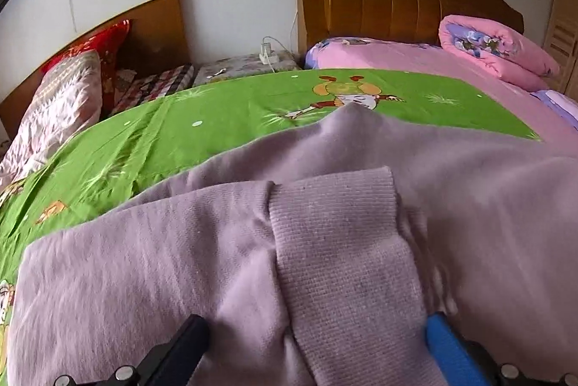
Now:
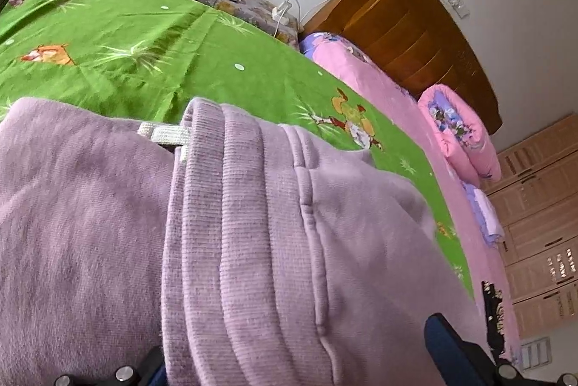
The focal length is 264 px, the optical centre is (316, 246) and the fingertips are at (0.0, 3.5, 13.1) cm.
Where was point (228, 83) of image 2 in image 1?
[185, 142]
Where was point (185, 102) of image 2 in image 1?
[145, 181]
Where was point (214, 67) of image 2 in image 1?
[172, 138]
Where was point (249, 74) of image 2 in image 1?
[207, 122]
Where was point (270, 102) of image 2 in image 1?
[231, 131]
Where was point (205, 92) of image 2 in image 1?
[163, 163]
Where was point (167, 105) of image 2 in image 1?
[130, 193]
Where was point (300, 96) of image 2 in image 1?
[267, 107]
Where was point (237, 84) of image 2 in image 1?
[195, 138]
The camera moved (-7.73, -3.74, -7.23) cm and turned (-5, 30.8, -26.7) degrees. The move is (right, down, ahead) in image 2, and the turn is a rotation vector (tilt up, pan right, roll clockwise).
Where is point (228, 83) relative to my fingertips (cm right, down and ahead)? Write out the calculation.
In image 1: (185, 142)
Lens distortion: large, but it has little effect on this depth
With the camera's turn undone = (185, 142) rotated by (5, -30.8, 26.7) degrees = (30, -75)
Disparity in x = 30 − 228 = -198 px
Pixels from centre = 30 − 316 = -286 px
Depth = (focal length × move right − pixels from centre × move ahead) / disparity = (264 × (-7.73) − (-286) × (-7.23)) / (-198) = (-2040.72 − 2067.78) / (-198) = -4108.5 / (-198) = 20.8 cm
Right of the camera ≈ -8.5 cm
Down from the camera ≈ -15.6 cm
Offset = (right, down, depth) − fingertips = (-8.5, -15.6, 20.8) − (0.0, 3.5, 13.1) = (-8.5, -19.1, 7.7) cm
If I closed now, would that point be between the fingertips? no
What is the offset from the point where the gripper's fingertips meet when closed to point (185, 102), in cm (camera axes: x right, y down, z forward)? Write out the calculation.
In image 1: (145, 181)
Lens distortion: too large to triangulate
Depth by eye ≈ 16.1 cm
Right of the camera ≈ -10.0 cm
Down from the camera ≈ -11.0 cm
Offset = (right, down, depth) − fingertips = (-10.0, -11.0, 16.1) − (0.0, 3.5, 13.1) = (-10.0, -14.5, 3.0) cm
If I closed now, would that point be between the fingertips? no
